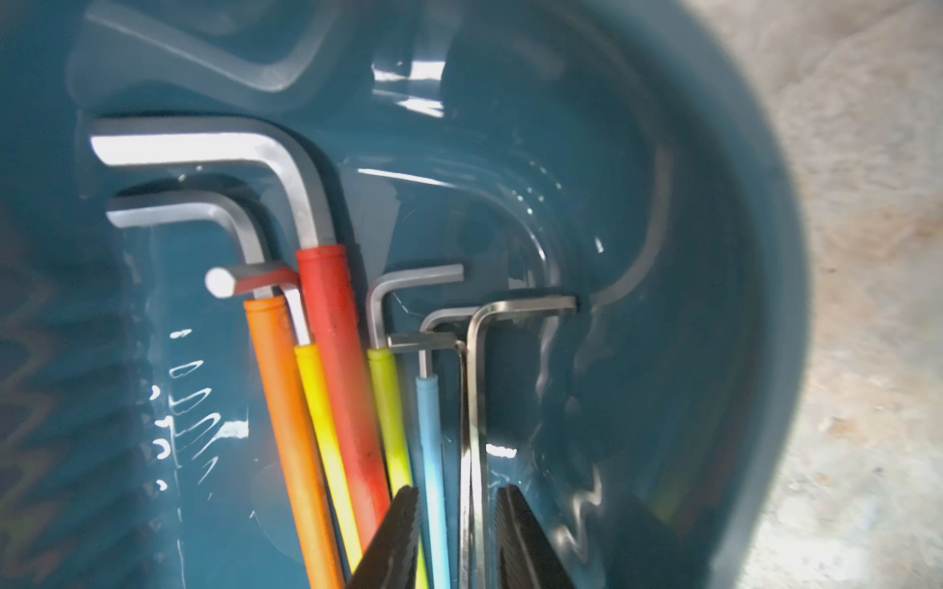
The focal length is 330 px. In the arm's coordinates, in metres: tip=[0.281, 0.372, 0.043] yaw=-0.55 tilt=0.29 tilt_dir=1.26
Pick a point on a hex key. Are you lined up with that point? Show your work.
Hex key: at (149, 140)
Where the gripper would land: (466, 445)
Gap right in the image ≈ -0.078 m
Gap up in the image ≈ 0.091 m
Image right, in the arm's axes = (cos(yaw), sin(yaw)) = (cos(-0.55), sin(-0.55)) = (0.853, -0.523)
Image up, in the arm's axes = (-sin(yaw), cos(yaw)) = (0.523, 0.853)
Move = gap right * image right + gap up * image up = -0.078 * (0.853, -0.523) + 0.091 * (0.523, 0.853) = (-0.019, 0.118) m
New position = tip + move = (0.281, 0.372) + (-0.019, 0.118) = (0.262, 0.490) m
Distance to move = sqrt((-0.019)^2 + 0.118^2) = 0.120 m
Lined up (within 0.02 m)? 0.120 >= 0.02, so no
